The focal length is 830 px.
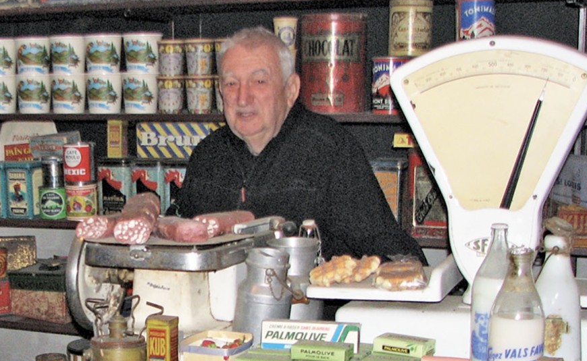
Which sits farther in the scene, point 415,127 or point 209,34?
point 209,34

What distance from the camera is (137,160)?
3094mm

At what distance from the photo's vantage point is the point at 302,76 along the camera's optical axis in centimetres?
276

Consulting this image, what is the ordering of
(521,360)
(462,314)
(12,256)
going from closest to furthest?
(521,360)
(462,314)
(12,256)

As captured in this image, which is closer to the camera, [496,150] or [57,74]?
[496,150]

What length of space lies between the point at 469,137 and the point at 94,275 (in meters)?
0.75

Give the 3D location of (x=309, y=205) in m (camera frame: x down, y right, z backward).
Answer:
(0.08, 0.05, -2.54)

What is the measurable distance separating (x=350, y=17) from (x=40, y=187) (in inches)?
54.0

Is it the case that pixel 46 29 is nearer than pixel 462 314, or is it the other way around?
pixel 462 314

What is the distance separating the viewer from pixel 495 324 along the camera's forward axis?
1232mm

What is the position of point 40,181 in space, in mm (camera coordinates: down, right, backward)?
(6, -989, -3235)

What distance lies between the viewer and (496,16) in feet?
9.64

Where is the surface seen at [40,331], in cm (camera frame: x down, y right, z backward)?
(60, -100, -326)

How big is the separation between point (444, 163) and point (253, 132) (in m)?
1.04

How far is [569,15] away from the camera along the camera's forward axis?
287cm

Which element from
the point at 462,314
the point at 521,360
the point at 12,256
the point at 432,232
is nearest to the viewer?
the point at 521,360

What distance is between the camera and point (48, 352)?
11.4ft

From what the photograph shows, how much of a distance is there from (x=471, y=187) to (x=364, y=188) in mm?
965

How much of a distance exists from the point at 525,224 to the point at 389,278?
273mm

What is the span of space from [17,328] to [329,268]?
2149 mm

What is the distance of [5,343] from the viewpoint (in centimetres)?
356

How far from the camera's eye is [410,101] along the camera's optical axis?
5.24ft

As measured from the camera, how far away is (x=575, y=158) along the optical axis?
8.76 feet
